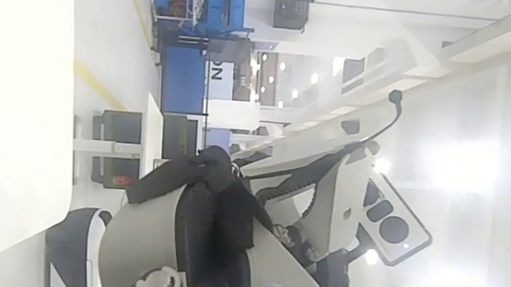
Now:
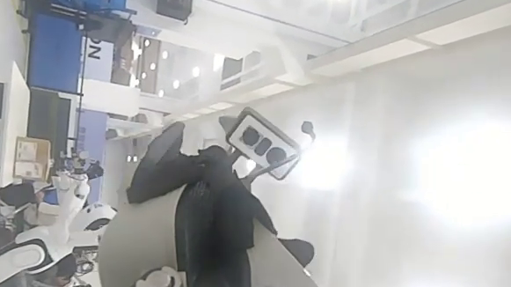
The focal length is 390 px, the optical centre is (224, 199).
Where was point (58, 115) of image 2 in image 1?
[187, 136]
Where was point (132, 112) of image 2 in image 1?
[253, 126]
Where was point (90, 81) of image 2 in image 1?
[213, 101]
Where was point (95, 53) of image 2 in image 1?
[217, 74]
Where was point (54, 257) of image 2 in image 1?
hidden
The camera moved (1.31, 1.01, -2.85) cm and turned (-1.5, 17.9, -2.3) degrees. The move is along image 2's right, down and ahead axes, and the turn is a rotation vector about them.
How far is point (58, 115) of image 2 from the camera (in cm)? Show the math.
In image 1: (187, 136)
Lens distortion: small
With the camera's turn undone = (187, 136) rotated by (1.5, -17.9, 2.3) degrees = (59, 116)
Shift in x = 59 - 58 = 1 px, too small to triangulate
Estimated depth ≈ 304.2 cm
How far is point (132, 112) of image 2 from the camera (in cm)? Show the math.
In image 1: (253, 126)
Lens distortion: small
With the camera's turn undone = (253, 126) rotated by (1.5, -17.9, 2.3) degrees = (132, 112)
Shift in x = 132 - 132 = 0 px, too small to triangulate
Estimated depth ≈ 632.1 cm
